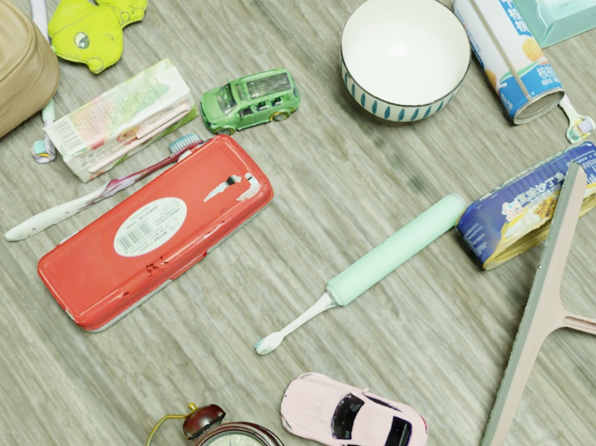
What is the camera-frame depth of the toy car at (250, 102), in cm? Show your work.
Edge pixels: (201, 115), (297, 88)
Actual size across the line of sight ~ 9.0 cm
Size in pixels = sqrt((297 - 201)**2 + (115 - 88)**2) = 100 px
Focal length ~ 690 px
Distance from the camera = focal length * actual size / size in pixels = 690 * 9.0 / 100 = 62.1 cm
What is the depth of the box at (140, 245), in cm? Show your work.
Edge pixels: (58, 304), (257, 165)
Actual size across the line of sight ~ 20.7 cm
Size in pixels = sqrt((257 - 58)**2 + (304 - 165)**2) = 243 px
Distance from the camera = focal length * actual size / size in pixels = 690 * 20.7 / 243 = 58.8 cm
